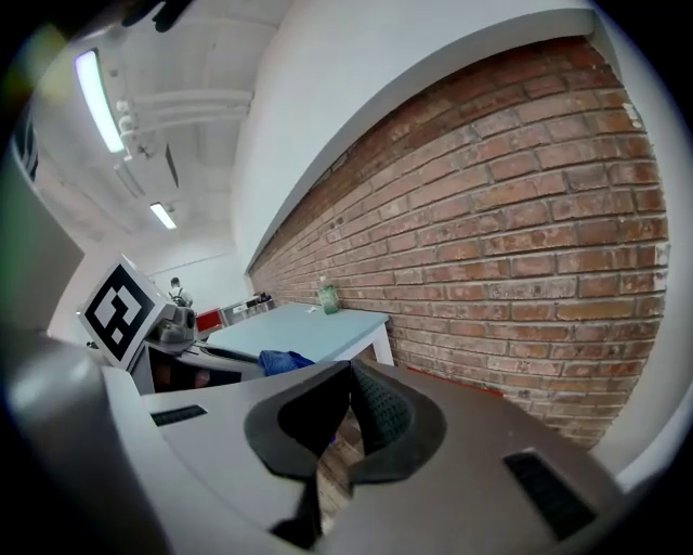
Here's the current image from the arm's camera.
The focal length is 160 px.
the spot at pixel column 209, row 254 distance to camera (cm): 357.3
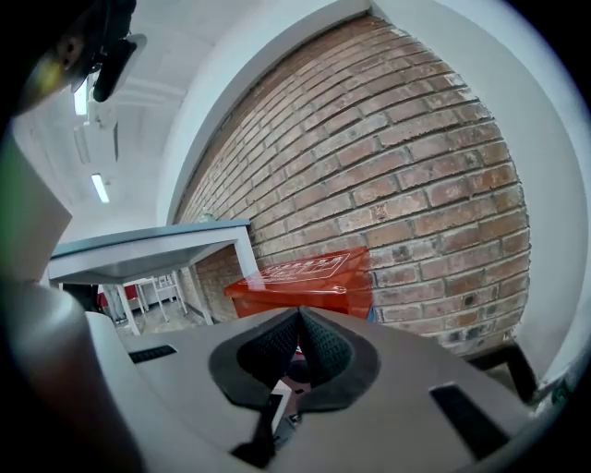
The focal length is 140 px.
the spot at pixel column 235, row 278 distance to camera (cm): 76.2
